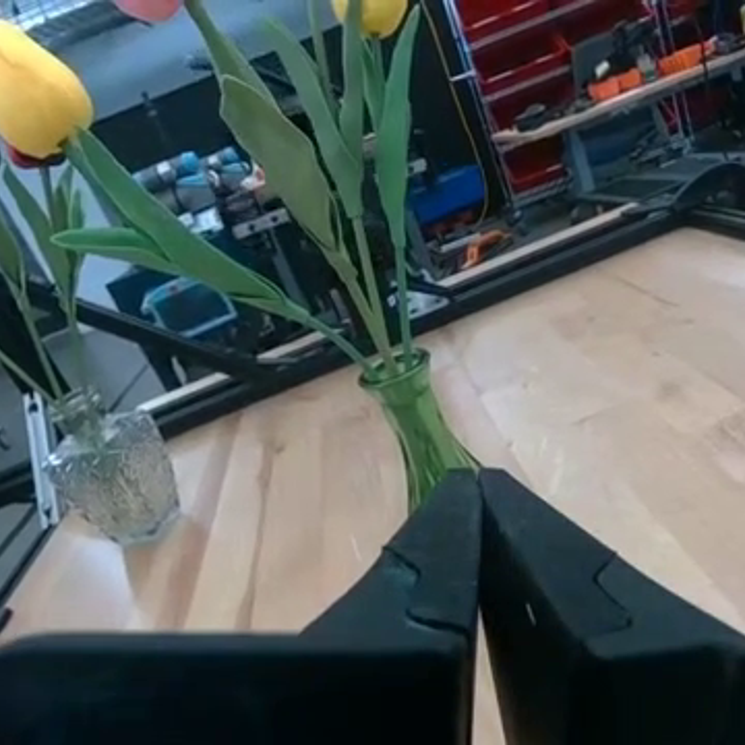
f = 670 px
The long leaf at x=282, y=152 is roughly 0.021 m across.
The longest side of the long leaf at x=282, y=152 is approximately 0.066 m.
